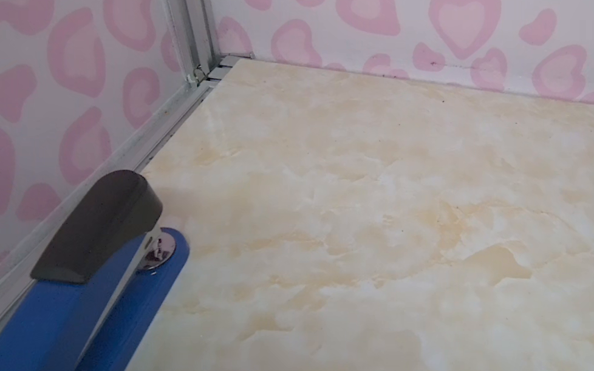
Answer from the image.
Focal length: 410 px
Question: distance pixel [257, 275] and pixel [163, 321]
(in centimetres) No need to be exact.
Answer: 5 cm

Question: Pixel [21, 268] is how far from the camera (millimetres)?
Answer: 346 mm

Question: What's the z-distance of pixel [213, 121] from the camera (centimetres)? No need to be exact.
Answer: 38 cm

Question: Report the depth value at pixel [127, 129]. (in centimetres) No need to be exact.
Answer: 45 cm

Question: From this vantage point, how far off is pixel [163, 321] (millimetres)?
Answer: 244 mm

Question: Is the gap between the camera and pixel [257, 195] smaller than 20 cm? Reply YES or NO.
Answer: NO

